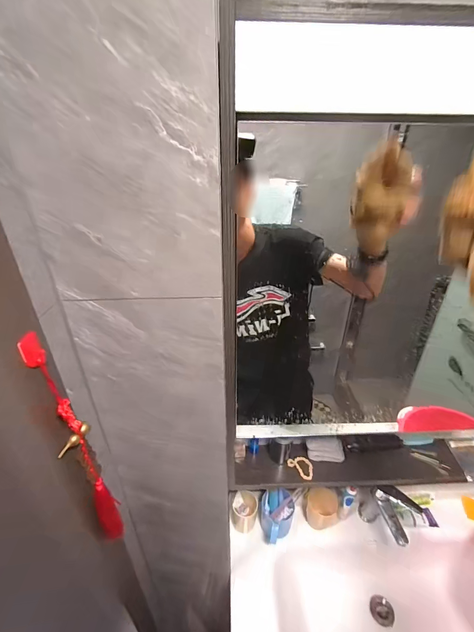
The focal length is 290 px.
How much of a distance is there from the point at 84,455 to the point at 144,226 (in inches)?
10.57

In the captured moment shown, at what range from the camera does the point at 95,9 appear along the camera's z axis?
22.5 cm

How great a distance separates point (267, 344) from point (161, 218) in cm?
74.3

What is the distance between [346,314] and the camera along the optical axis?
76.63 inches

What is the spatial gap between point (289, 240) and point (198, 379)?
22.71 inches

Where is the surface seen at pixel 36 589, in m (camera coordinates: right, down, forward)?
(-0.666, 0.910, 0.975)

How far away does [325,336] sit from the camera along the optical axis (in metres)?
2.11

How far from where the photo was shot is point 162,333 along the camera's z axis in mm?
365

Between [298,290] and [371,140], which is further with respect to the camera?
[371,140]

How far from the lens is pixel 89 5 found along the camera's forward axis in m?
0.22

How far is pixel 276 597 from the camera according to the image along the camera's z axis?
2.393 ft

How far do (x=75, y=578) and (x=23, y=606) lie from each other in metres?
0.15

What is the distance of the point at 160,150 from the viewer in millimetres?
271

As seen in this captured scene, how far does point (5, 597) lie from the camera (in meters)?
0.92

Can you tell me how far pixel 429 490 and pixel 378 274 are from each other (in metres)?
0.65

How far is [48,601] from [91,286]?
4.232 ft

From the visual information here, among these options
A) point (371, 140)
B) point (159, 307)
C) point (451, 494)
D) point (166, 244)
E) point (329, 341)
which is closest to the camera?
point (166, 244)

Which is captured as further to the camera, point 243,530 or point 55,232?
point 243,530

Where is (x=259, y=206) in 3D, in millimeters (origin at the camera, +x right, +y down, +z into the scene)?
(117, -562, 1504)

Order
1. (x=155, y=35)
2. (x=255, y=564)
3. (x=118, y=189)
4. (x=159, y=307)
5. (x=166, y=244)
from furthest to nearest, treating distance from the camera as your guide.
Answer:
(x=255, y=564) > (x=159, y=307) > (x=166, y=244) > (x=118, y=189) > (x=155, y=35)

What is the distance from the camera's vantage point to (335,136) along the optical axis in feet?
4.40

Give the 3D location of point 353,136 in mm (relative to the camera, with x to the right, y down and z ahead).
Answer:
(526, -808, 1319)

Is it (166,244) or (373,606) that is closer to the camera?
(166,244)
